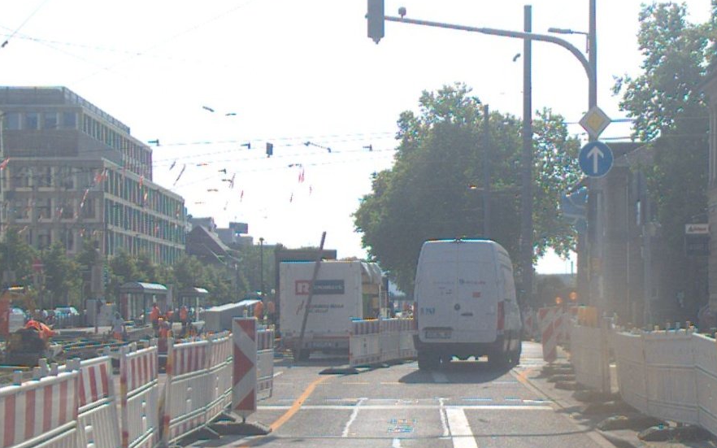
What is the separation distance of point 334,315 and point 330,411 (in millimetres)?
15490

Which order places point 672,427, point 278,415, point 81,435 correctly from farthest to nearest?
point 278,415 → point 672,427 → point 81,435

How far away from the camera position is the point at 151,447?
11.8m

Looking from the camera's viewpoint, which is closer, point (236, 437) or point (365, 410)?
point (236, 437)

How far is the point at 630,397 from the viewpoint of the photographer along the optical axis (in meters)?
17.5

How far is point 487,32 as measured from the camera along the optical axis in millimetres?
22432

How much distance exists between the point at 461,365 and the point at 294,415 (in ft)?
38.6

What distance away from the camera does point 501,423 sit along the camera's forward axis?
1579 cm

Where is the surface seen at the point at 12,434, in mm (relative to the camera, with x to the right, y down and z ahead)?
(-1727, 1004, 6657)

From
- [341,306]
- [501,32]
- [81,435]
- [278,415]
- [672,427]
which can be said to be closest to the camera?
[81,435]

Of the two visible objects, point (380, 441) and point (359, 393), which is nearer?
point (380, 441)

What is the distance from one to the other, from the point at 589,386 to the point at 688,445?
9625 millimetres

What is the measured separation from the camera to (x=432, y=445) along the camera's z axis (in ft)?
43.7

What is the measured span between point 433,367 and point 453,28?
815 cm

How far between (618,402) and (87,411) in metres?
9.89

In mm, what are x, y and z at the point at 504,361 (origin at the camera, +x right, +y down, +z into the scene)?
(3095, 2762, 27569)

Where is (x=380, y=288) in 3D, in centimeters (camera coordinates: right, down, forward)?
(60, 171, 3672)

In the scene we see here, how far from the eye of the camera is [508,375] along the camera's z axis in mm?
24797

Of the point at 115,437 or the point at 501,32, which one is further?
the point at 501,32

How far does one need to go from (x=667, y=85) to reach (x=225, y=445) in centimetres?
6649

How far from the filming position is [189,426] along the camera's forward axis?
44.6 ft

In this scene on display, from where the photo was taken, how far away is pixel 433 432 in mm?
14892

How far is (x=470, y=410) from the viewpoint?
1767cm
